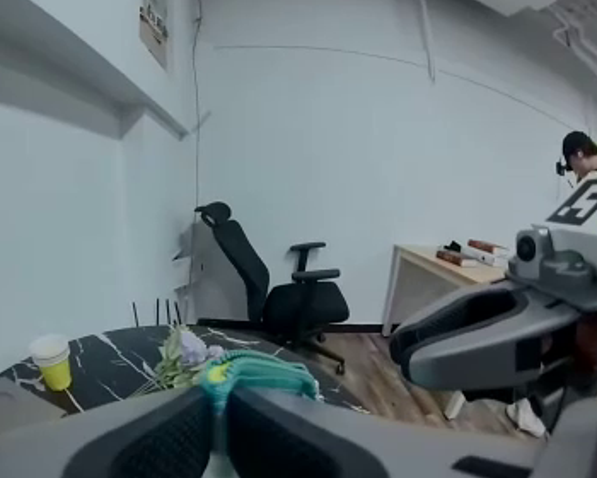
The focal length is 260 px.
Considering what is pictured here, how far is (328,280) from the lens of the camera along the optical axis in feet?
6.529

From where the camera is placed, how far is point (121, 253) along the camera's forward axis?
36.08 inches

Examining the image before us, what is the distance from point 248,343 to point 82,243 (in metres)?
0.624

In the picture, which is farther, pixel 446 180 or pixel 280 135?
pixel 446 180

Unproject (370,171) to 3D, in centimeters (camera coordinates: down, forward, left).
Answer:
(-48.0, 192.0, -52.9)

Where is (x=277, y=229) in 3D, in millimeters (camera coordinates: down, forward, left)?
(-68, 1854, 147)

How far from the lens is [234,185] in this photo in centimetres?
172.6

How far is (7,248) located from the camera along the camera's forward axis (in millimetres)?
330

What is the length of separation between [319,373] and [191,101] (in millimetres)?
1698

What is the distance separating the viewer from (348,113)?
1813mm

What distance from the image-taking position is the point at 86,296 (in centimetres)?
64.4

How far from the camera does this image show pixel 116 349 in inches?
18.85

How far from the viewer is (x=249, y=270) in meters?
1.491

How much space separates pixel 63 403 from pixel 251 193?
1611mm

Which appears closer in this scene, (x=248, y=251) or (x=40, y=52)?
(x=40, y=52)

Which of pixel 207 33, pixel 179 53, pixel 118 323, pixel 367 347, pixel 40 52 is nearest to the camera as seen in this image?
pixel 40 52

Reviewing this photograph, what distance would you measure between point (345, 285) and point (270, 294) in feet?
2.061

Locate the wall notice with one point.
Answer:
(157, 4)
